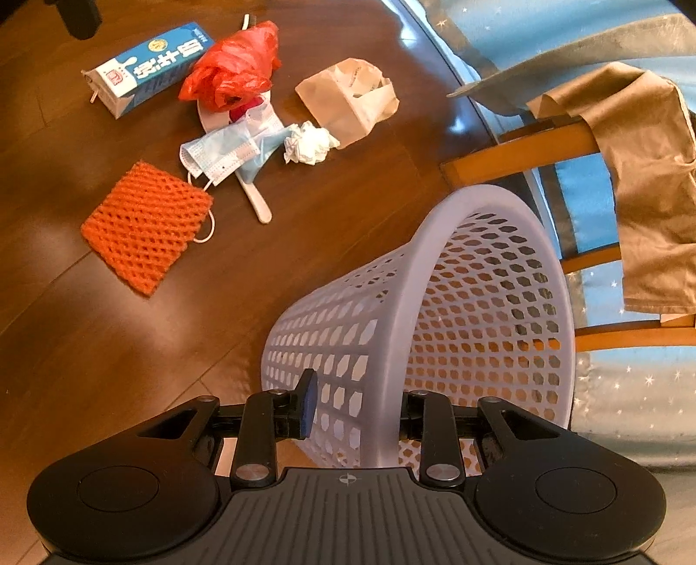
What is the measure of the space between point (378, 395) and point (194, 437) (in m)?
0.052

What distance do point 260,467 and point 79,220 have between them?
26.2 cm

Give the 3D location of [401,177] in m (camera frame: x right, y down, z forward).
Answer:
(0.083, -0.183, 0.431)

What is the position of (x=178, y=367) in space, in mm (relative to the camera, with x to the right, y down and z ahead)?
(-137, 51, 240)

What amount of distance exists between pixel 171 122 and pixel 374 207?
259 millimetres

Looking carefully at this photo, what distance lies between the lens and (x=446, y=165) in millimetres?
489

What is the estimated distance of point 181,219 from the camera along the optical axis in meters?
0.228

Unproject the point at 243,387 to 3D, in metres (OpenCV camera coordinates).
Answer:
(-0.089, 0.074, 0.273)

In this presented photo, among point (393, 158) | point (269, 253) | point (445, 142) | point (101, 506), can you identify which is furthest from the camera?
point (445, 142)

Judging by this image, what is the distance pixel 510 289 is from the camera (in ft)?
0.684

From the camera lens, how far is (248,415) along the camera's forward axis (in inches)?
3.23

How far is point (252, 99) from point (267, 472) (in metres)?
0.306

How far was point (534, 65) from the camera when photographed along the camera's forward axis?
330mm

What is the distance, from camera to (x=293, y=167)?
0.324m

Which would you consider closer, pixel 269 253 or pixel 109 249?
pixel 109 249

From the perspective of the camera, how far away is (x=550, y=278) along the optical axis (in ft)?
0.613

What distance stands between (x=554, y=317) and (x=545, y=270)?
3.9 centimetres

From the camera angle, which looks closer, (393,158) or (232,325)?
(232,325)

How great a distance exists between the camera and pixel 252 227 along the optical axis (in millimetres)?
292

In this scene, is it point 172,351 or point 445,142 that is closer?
point 172,351

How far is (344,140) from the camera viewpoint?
343 millimetres

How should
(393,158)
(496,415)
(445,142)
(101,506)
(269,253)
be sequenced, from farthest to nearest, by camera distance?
(445,142) > (393,158) > (269,253) > (496,415) > (101,506)

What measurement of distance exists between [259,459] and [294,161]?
0.315m
